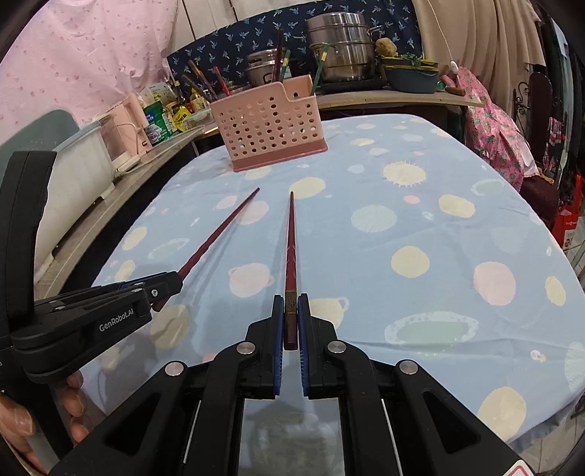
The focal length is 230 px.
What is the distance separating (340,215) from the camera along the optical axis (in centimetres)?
25.2

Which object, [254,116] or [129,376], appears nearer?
[129,376]

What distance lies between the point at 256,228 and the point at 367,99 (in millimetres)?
630

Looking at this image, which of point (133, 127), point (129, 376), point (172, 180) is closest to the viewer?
point (129, 376)

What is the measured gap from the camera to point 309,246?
0.750ft

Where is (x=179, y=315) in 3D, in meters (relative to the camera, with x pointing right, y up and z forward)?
(-0.113, -0.076, 0.202)

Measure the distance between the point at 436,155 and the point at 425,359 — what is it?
0.324 m

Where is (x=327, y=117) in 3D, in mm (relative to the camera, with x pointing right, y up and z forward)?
(119, 417, 717)

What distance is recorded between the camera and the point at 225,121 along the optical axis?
0.369 meters

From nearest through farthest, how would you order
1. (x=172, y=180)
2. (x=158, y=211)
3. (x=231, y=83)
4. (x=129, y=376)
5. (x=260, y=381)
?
(x=260, y=381), (x=129, y=376), (x=158, y=211), (x=172, y=180), (x=231, y=83)

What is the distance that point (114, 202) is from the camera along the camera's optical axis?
14.24 inches

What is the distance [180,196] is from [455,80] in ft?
4.362

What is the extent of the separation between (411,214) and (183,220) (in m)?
0.327

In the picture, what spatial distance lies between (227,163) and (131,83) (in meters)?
0.953

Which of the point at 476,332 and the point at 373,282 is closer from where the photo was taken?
the point at 476,332

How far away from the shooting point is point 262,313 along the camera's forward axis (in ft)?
0.601

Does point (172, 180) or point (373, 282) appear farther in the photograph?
point (172, 180)

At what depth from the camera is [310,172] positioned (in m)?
0.348

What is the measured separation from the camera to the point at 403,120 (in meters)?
0.482

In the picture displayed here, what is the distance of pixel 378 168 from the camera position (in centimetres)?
31.0

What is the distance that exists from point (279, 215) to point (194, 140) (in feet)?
2.183

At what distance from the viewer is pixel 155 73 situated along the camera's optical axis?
35.49 inches

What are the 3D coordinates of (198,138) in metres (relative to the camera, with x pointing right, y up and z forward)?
(-0.340, 0.364, 0.743)
